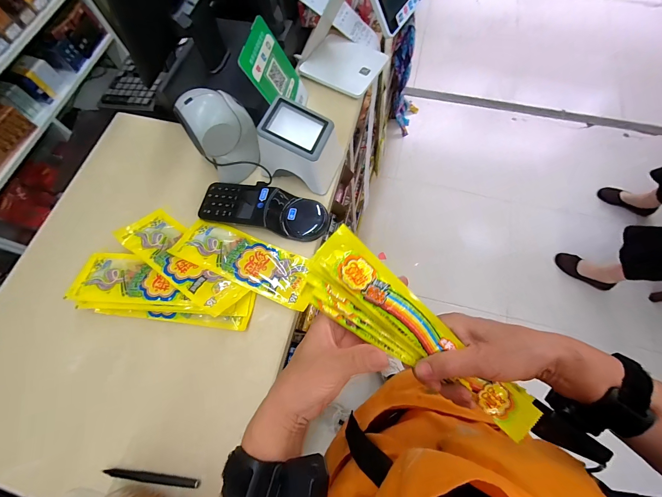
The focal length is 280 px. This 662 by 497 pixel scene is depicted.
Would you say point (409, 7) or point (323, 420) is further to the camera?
point (323, 420)

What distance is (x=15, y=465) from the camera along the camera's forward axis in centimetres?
38.6

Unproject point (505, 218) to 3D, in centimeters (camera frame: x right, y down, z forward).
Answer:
(87.4, -15.0, 141.4)

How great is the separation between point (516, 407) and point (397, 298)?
143 millimetres

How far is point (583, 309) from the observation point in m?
1.300

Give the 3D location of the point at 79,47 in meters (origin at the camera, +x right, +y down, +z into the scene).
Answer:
(-0.989, -0.789, 1.109)

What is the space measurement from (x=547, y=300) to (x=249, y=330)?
1.466m

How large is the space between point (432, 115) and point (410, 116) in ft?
0.446

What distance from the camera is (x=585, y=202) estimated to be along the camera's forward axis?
1.499 metres

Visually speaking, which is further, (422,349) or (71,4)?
(71,4)

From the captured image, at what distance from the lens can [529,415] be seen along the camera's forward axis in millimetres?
243

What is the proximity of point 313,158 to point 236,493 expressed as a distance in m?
0.400

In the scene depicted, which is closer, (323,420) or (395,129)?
(323,420)

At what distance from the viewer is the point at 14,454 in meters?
0.388

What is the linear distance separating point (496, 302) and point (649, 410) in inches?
53.37

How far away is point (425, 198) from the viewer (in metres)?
1.558

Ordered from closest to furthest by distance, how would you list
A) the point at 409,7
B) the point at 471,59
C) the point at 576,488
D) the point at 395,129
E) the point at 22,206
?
the point at 576,488
the point at 409,7
the point at 22,206
the point at 395,129
the point at 471,59

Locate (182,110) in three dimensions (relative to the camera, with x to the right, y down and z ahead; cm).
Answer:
(-21.1, -19.7, 40.1)

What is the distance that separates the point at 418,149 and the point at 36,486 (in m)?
1.775

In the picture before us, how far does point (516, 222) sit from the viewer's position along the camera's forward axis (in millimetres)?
1395

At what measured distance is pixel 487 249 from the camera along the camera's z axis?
147.5 centimetres

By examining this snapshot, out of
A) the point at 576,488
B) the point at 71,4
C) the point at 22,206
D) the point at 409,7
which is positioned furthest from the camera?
the point at 22,206

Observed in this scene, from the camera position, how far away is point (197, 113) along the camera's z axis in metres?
0.416
